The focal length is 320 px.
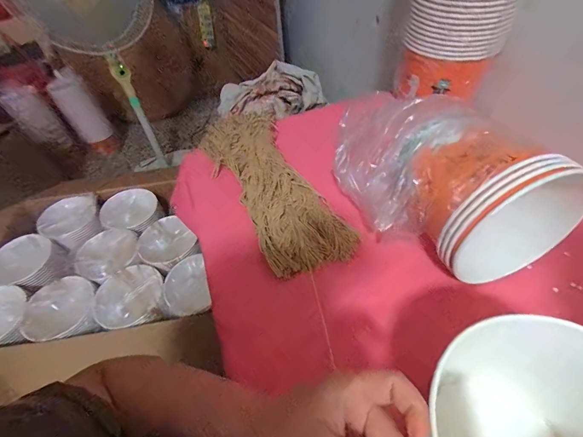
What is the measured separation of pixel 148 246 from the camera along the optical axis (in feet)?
2.902

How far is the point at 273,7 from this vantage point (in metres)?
1.279

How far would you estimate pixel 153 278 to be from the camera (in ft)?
2.689

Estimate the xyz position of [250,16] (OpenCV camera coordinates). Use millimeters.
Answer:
(-160, -792, 1243)

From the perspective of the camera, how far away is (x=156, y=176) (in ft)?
3.502

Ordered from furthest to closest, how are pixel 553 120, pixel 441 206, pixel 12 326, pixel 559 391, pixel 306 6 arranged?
pixel 306 6 → pixel 12 326 → pixel 553 120 → pixel 441 206 → pixel 559 391

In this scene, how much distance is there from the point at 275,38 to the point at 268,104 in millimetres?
407

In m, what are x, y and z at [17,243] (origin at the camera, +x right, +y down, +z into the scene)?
(-0.822, 0.075, 0.951)

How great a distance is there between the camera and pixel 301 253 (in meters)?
0.430

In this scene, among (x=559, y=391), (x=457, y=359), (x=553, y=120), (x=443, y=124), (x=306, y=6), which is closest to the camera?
(x=559, y=391)

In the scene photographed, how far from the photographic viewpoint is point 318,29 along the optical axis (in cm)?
141.9

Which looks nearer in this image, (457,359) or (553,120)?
(457,359)

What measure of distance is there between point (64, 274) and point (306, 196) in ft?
2.528

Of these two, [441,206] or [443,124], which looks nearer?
[441,206]

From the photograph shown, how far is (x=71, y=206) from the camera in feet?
3.356

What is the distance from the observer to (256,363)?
39.3 cm

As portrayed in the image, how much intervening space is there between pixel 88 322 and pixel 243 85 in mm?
915

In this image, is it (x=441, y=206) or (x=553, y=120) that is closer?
(x=441, y=206)

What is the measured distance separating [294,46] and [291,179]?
1.182 metres

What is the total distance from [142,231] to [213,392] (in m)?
0.692

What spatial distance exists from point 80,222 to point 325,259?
0.895 meters

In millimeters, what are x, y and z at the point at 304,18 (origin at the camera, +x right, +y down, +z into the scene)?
(55, -870, 1376)

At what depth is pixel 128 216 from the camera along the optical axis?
1.005 metres
